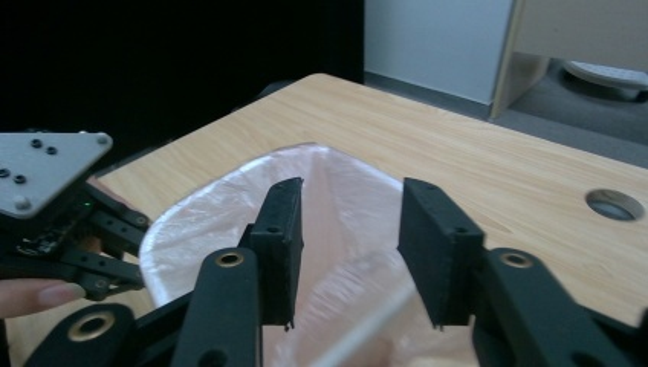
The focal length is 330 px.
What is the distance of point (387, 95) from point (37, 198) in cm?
53.2

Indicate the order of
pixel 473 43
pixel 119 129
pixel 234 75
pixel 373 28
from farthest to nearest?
pixel 373 28 → pixel 473 43 → pixel 234 75 → pixel 119 129

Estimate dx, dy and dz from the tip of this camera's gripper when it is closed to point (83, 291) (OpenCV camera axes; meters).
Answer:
(-0.153, 0.058, 0.085)

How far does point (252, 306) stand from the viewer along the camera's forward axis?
5.6 cm

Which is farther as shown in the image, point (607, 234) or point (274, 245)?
point (607, 234)

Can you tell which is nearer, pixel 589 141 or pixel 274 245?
pixel 274 245

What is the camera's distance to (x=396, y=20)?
162.4 cm

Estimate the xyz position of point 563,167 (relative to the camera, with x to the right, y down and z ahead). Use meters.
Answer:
(0.294, -0.019, 0.404)

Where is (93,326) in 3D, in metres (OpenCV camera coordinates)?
(-0.039, 0.024, 0.056)

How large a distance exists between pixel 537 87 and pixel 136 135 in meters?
1.914

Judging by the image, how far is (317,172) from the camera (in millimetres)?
203

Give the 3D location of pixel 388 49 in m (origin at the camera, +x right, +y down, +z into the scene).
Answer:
(0.345, -0.701, 1.739)

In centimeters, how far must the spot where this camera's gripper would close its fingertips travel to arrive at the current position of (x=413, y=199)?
2.6

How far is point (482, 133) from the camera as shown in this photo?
1.566ft

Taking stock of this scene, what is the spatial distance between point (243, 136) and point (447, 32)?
1.318 m

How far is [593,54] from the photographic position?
120.4cm

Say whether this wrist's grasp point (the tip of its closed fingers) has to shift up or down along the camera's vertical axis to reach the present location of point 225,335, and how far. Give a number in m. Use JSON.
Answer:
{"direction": "down", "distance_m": 0.017}

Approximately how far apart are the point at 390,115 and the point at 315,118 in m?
0.125

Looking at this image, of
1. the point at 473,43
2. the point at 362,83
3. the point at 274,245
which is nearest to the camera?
the point at 274,245

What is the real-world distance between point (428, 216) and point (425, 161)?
0.380 metres

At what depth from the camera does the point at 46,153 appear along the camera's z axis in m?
0.180

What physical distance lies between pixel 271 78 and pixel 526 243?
1.331 m

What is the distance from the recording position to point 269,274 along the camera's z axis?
0.074 meters

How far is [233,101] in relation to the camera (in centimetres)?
138.3

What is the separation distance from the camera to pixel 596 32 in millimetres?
1164

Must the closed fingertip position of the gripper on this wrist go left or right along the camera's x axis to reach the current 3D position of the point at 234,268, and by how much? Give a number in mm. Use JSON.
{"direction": "left", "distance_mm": 26}

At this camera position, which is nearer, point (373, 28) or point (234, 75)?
point (234, 75)
